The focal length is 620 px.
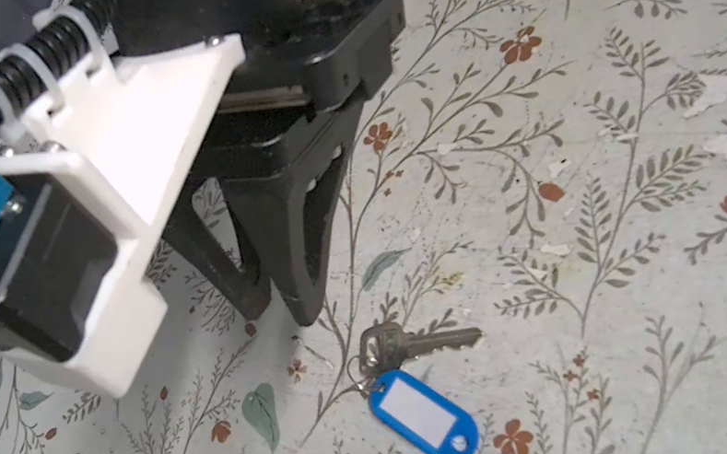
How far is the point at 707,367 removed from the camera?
0.243 metres

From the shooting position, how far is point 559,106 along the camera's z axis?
1.028ft

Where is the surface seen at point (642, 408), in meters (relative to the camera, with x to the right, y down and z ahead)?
(0.094, 0.061, 0.243)

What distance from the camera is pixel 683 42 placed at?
12.00 inches

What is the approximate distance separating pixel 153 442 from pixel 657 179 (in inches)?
10.13

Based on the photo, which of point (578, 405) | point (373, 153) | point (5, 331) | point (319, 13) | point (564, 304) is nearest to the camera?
point (5, 331)

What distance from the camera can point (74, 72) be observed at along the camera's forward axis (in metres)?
0.141

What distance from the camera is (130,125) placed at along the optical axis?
0.505 ft

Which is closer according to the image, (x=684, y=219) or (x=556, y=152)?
(x=684, y=219)

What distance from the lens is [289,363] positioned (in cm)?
30.4

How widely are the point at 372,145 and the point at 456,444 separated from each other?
154mm

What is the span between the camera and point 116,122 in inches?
6.02

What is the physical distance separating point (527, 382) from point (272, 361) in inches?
4.65

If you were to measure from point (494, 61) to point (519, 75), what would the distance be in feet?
0.054

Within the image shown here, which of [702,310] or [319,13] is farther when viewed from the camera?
[702,310]

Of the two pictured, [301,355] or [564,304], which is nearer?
[564,304]

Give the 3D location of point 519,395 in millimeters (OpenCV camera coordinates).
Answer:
(58, 63, 260)

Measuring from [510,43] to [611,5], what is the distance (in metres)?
0.042

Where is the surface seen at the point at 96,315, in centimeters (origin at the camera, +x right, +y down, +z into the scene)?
(-5.8, 1.8, 12.5)

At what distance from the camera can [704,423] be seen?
0.770ft

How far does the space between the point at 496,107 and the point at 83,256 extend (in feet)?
0.792

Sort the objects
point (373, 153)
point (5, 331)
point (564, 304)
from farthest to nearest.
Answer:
1. point (373, 153)
2. point (564, 304)
3. point (5, 331)

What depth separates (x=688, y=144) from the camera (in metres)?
0.283
